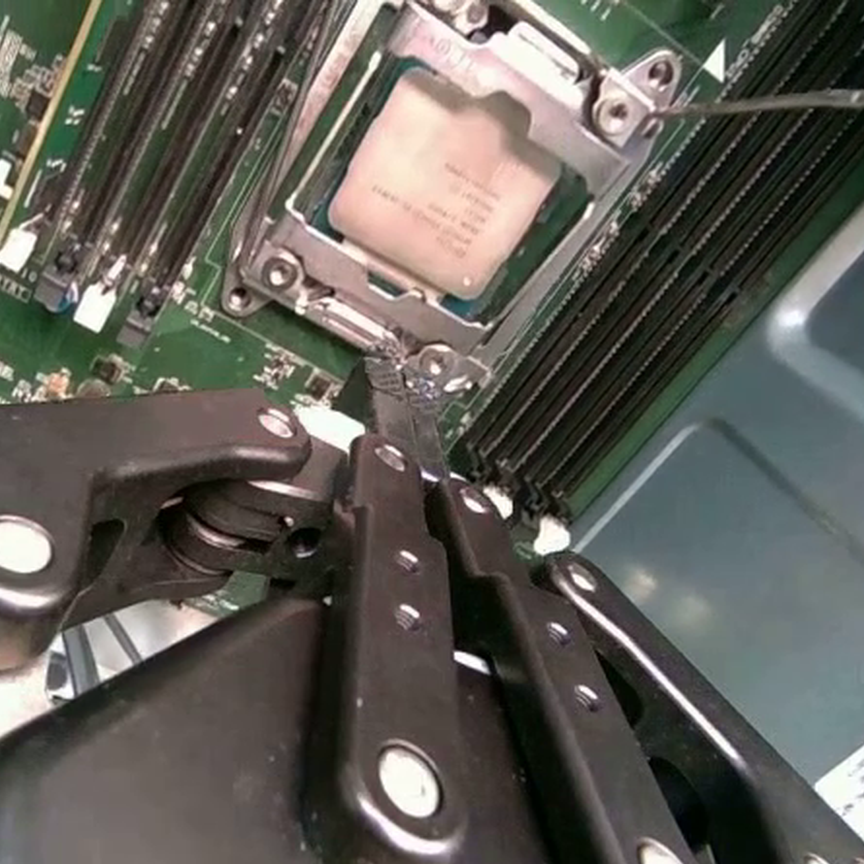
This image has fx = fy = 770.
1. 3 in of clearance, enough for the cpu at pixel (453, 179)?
Yes.
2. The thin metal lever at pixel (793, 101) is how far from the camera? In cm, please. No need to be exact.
Roughly 14 cm.
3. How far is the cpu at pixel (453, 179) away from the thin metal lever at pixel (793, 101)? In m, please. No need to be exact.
Roughly 0.07 m.
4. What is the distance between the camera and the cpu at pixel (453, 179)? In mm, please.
Roughly 174 mm.
